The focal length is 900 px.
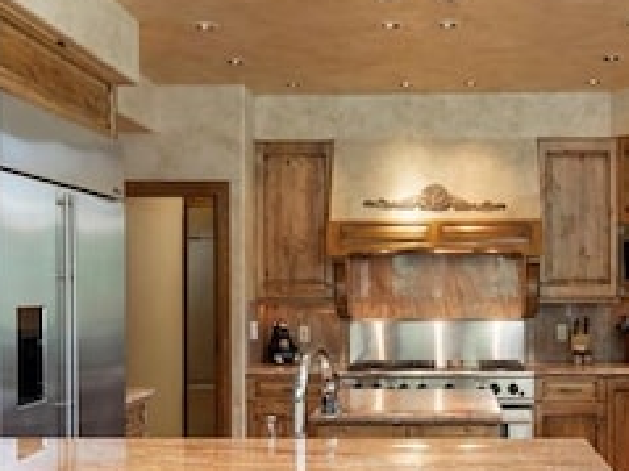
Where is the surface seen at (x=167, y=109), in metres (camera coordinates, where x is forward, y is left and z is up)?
(6.12, 0.94, 0.81)

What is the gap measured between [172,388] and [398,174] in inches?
83.6

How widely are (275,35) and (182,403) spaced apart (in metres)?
2.58

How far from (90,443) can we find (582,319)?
4.73 meters

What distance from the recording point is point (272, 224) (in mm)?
6389

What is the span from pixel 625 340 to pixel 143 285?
3430mm

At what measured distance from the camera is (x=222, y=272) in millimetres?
5954

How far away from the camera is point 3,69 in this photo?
344cm

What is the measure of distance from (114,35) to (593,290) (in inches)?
142

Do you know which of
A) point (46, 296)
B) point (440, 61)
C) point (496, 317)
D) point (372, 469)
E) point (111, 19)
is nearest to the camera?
point (372, 469)

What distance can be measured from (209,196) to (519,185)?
210 centimetres

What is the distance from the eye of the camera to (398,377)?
5.92 m

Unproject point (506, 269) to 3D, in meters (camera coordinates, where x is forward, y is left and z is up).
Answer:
(6.45, -1.41, -0.25)

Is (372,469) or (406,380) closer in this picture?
(372,469)

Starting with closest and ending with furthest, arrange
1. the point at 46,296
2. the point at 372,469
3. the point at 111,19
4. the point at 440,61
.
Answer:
1. the point at 372,469
2. the point at 46,296
3. the point at 111,19
4. the point at 440,61

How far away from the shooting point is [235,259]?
19.5ft

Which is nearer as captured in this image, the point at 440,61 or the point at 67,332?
the point at 67,332

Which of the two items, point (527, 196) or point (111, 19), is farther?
point (527, 196)

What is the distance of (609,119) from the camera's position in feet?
20.3

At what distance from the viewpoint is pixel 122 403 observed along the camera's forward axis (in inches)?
167

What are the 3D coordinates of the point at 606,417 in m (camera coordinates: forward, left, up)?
(5.76, -1.96, -1.21)

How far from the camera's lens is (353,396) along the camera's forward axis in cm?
439

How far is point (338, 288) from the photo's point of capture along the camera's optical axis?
6260 millimetres
